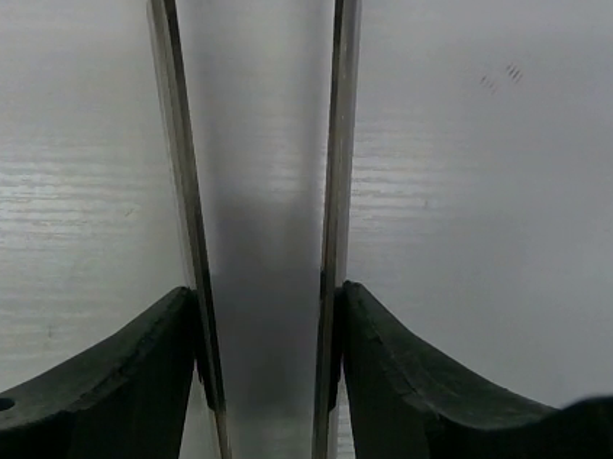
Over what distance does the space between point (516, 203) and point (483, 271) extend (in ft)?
0.071

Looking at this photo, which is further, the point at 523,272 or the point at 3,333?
the point at 523,272

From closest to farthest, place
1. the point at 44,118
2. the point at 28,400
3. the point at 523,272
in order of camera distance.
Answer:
the point at 28,400 → the point at 44,118 → the point at 523,272

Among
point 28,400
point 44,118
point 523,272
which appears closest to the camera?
point 28,400

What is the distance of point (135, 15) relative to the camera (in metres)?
0.144

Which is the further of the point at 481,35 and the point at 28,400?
the point at 481,35

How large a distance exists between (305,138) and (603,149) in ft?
0.287

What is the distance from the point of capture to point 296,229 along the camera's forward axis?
156 mm

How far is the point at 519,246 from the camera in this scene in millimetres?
166

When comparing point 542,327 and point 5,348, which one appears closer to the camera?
point 5,348

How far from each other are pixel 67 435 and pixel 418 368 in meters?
0.052

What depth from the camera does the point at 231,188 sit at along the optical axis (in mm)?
152

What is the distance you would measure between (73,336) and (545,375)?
136mm

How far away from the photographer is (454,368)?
0.297 feet

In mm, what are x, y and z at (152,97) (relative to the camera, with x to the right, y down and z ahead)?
(-40, -34, 147)

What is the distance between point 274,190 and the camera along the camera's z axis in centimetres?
15.4

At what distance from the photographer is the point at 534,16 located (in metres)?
0.160

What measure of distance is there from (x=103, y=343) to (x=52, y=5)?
9.1 cm

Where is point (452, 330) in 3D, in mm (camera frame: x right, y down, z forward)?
(42, 29, 166)

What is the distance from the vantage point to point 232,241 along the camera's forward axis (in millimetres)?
154

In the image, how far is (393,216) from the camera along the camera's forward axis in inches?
6.29

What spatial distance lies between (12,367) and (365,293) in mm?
95

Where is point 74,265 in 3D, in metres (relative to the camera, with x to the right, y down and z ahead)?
(-0.061, 0.009, 0.148)
